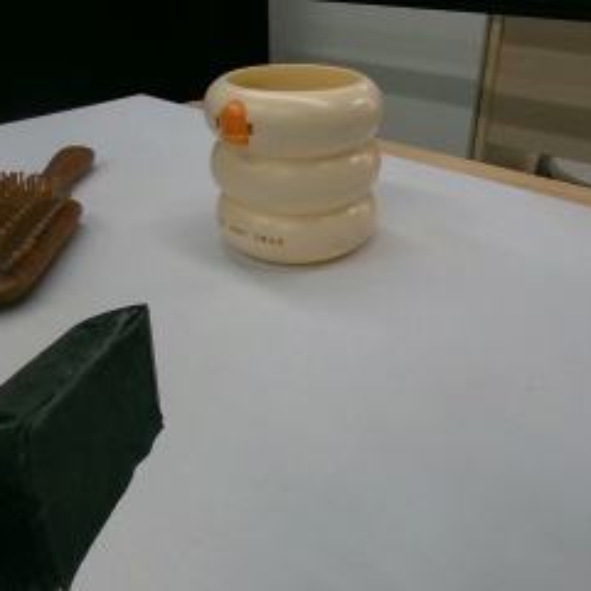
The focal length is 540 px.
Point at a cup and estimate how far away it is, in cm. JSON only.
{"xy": [291, 114], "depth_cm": 27.2}
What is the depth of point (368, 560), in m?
0.17
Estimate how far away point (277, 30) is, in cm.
170.2
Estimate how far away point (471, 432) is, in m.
0.21
